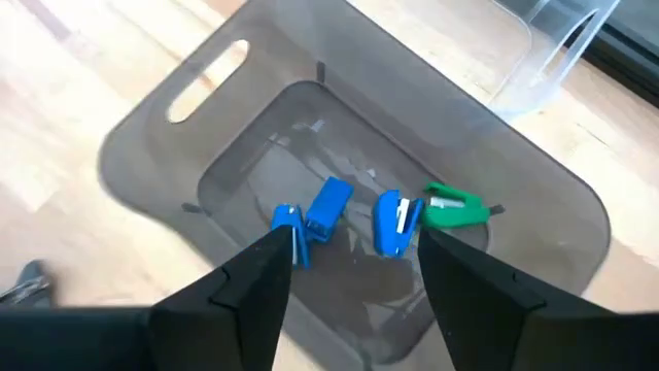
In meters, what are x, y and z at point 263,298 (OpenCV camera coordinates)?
(-0.015, 0.025, 0.074)

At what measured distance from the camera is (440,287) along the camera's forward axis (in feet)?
0.293

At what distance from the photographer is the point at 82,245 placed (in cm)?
21.6

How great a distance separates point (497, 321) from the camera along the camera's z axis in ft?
0.213

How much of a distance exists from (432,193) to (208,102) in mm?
149

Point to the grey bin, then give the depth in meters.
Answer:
(166, 114), 0.163 meters

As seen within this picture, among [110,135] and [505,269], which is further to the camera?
[110,135]

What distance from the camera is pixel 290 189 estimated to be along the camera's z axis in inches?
8.76

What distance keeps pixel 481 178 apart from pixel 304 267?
0.122 metres

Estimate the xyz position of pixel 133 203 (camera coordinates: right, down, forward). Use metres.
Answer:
(-0.088, 0.008, 0.148)

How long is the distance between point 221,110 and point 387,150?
4.32 inches

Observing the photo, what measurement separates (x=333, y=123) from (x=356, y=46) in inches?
2.49

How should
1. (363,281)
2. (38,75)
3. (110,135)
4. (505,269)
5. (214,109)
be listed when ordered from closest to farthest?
(505,269)
(110,135)
(214,109)
(363,281)
(38,75)

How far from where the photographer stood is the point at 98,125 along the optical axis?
23.2 centimetres

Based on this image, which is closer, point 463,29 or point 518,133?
point 518,133

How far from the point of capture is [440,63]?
0.793 ft

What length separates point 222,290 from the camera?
6.5cm

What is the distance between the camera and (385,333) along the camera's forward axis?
20.6cm
